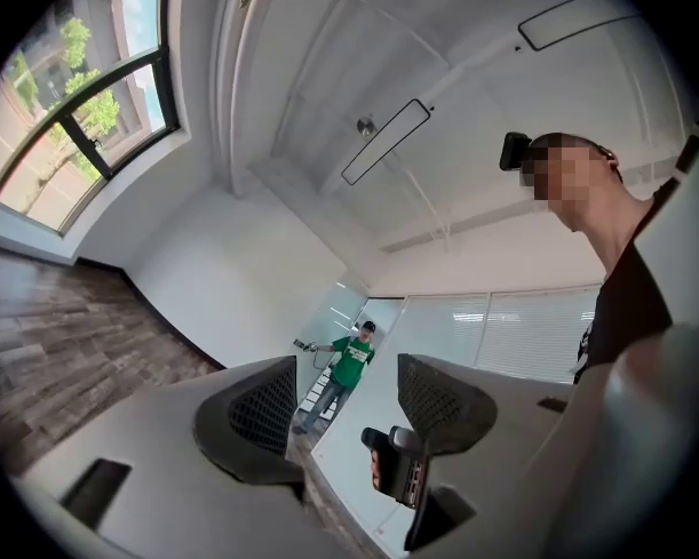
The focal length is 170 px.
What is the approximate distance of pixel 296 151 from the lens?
226.3 centimetres

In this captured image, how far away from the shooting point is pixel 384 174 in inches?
79.49

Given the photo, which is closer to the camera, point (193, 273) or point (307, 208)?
point (193, 273)

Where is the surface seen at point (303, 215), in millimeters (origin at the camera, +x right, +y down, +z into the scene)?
(-708, -992, 2530)

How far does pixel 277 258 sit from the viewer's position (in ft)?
7.381

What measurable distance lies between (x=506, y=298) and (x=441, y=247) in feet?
4.214

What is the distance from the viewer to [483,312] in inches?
53.03

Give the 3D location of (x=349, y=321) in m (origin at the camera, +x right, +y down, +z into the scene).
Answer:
(0.000, 0.681, 2.740)

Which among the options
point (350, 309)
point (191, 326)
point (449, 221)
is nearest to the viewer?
point (191, 326)

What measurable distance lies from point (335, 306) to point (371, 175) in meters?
1.984

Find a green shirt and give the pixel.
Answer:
[352,359]

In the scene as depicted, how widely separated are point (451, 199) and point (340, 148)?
1.578 metres

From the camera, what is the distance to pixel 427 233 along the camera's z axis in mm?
2446

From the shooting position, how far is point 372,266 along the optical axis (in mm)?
3124

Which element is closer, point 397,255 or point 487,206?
point 487,206

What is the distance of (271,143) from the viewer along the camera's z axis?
80.91 inches

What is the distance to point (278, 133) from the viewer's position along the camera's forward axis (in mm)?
1936

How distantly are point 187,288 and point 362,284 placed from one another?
2.534 metres
